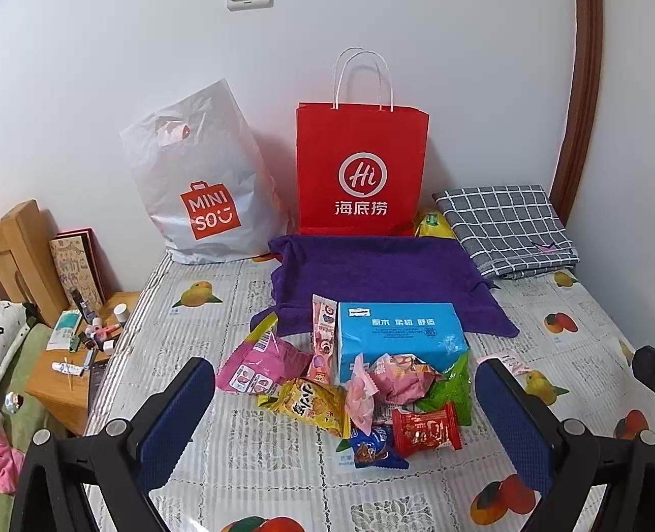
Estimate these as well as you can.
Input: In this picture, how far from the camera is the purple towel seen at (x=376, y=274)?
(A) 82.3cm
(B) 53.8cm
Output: (B)
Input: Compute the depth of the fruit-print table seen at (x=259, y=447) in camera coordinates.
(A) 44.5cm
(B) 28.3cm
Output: (B)
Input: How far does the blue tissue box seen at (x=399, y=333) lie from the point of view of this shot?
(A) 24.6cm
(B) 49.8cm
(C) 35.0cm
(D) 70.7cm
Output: (C)
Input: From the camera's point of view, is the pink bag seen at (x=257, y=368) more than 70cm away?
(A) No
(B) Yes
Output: (A)
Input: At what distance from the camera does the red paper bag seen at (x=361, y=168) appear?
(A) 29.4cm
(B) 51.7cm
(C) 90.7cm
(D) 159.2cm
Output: (B)
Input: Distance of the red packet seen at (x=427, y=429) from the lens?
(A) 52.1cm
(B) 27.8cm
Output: (B)
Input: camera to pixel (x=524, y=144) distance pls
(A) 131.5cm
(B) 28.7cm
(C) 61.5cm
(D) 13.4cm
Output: (C)
